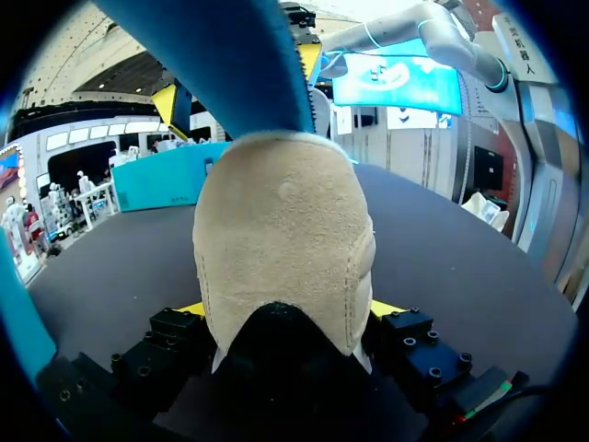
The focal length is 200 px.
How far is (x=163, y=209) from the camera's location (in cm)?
40.6

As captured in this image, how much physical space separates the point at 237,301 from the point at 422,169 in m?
4.233

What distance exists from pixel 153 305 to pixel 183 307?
0.117 ft

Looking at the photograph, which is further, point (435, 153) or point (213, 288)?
point (435, 153)

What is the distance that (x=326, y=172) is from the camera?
60 mm

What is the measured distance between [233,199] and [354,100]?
159.7 centimetres

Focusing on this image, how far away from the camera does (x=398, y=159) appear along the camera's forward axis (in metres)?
4.036

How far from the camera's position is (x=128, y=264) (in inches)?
7.60

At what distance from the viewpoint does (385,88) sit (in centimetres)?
106.8

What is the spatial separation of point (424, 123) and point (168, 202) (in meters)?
4.112

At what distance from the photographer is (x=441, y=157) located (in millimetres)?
2465

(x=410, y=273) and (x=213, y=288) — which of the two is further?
(x=410, y=273)

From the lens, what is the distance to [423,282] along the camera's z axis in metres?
0.154

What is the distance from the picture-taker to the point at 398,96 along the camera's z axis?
103.7 centimetres

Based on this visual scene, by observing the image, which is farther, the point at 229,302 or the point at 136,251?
the point at 136,251

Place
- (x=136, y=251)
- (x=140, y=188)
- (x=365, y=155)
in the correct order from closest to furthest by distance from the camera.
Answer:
(x=136, y=251)
(x=140, y=188)
(x=365, y=155)

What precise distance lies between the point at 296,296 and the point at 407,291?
14.1cm

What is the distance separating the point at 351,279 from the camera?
6.1cm

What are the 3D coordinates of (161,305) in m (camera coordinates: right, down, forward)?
(-0.121, 0.074, 0.140)

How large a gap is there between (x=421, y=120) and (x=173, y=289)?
167.50 inches

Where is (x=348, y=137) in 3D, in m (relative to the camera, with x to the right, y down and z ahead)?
(1.736, -2.740, 5.460)

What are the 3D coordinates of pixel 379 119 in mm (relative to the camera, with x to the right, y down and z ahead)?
(2436, -2978, 4474)

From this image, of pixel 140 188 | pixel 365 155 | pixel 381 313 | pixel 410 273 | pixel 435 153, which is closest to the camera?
pixel 381 313
